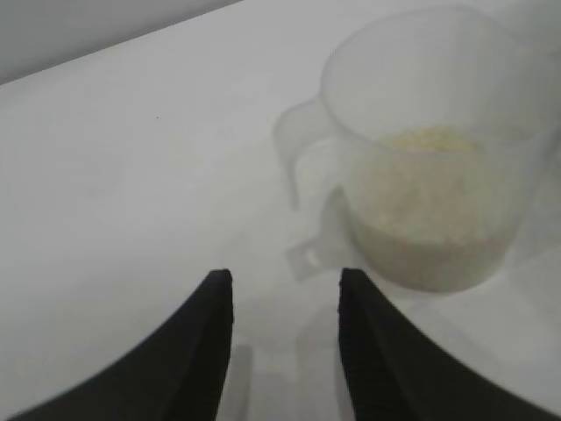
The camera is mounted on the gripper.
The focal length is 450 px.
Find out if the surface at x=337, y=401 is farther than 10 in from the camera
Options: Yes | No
No

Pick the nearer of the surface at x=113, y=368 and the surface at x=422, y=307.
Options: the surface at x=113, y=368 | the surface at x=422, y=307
the surface at x=113, y=368

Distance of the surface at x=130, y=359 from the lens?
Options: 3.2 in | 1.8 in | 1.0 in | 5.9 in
3.2 in

